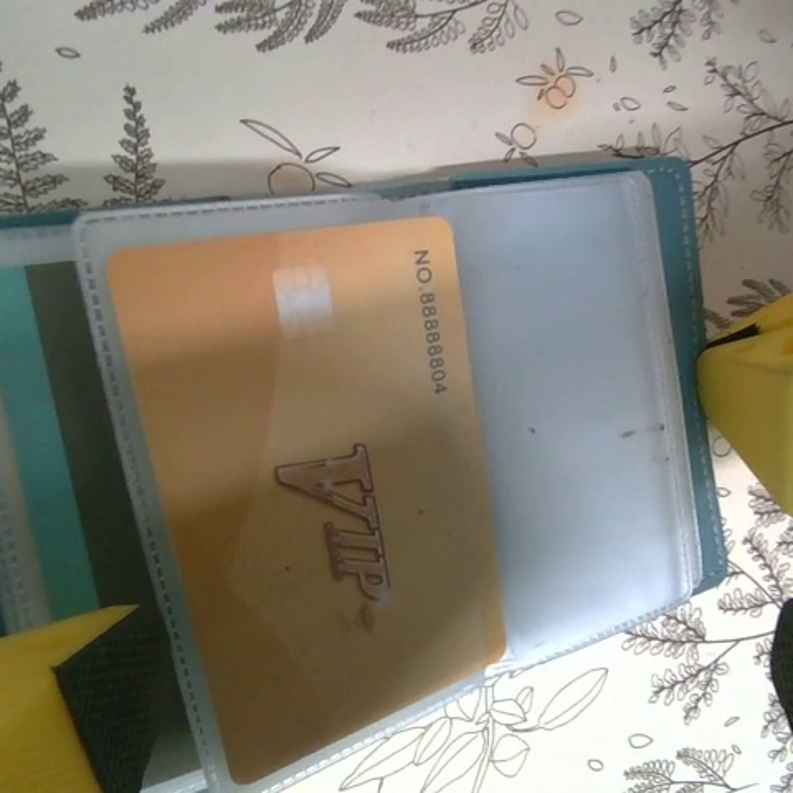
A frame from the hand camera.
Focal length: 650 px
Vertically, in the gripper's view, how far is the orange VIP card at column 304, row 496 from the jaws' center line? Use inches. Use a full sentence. The up/down move of the end effector in its own frame that lines it up with the orange VIP card at column 304, row 496 is 0.5 inches up.
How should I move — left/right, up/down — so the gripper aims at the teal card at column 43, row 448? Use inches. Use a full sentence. Before approaching the teal card at column 43, row 448, the arm must first move 2.5 inches left and 0.9 inches up.
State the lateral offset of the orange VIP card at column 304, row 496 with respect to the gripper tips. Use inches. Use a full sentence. To line the gripper up with the orange VIP card at column 304, row 496, it needs to move 1.0 inches left.
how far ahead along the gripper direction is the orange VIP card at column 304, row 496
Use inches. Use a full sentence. The approach depth from the fingertips to the orange VIP card at column 304, row 496 is about 0.6 inches.
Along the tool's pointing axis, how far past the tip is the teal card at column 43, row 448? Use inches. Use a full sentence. The axial distance from the jaws to the teal card at column 43, row 448 is 0.5 inches.
